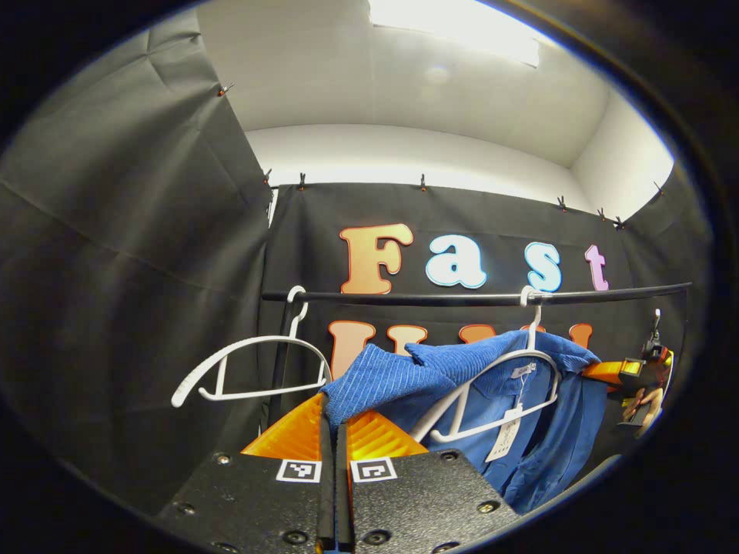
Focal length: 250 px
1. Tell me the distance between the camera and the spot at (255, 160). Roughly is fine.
760 mm
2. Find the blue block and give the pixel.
I can't see the blue block here.
